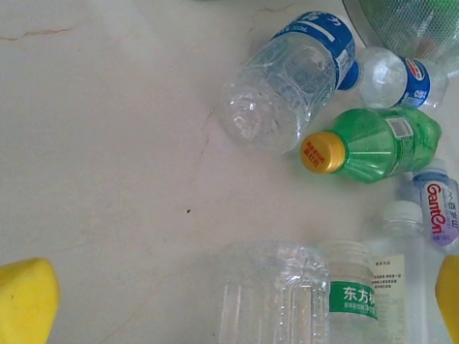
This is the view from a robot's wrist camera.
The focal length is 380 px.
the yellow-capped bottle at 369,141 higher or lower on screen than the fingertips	higher
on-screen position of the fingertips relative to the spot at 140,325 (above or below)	above
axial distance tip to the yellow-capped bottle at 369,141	0.18 metres
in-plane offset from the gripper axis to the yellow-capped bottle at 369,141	0.09 metres to the right / 0.06 metres down
